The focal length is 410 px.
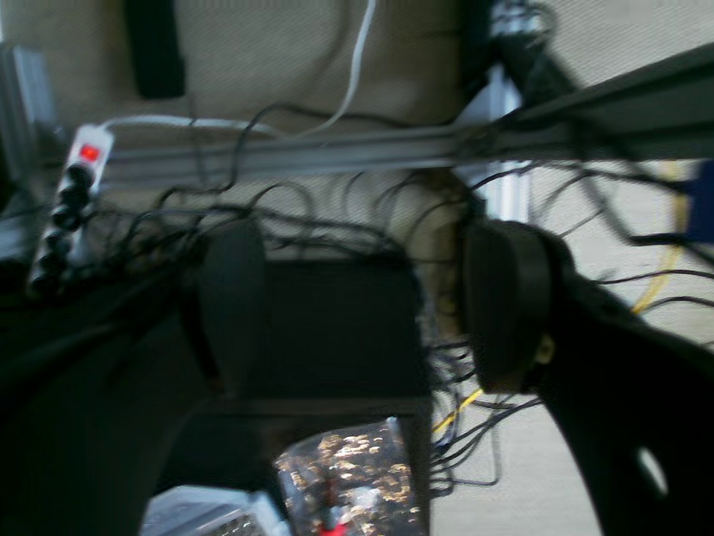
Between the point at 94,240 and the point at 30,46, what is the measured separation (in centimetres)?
32.3

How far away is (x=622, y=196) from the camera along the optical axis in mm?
676

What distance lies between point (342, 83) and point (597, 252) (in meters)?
0.54

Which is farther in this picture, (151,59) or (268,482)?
(151,59)

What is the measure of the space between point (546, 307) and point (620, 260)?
2.549ft

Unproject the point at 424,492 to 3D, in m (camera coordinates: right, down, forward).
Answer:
(0.053, 0.176, 0.312)

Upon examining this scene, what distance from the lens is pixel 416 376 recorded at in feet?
1.07

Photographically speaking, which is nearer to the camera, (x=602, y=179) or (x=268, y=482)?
(x=268, y=482)

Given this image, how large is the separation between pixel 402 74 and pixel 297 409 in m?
0.54

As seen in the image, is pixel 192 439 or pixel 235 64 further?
pixel 235 64

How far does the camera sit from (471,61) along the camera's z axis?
1.935ft

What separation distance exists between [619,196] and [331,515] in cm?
67.5

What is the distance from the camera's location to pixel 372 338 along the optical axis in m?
0.39

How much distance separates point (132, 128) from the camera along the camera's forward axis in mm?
705

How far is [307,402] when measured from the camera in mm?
301

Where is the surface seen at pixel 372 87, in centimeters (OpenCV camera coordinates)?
(2.7, -28.9, 65.0)

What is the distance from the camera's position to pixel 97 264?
77.4 cm

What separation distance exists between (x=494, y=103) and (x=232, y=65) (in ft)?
1.39

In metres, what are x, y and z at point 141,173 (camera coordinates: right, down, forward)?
(-0.376, -0.165, 0.726)

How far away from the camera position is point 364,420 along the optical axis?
0.989ft

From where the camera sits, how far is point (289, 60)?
0.66m
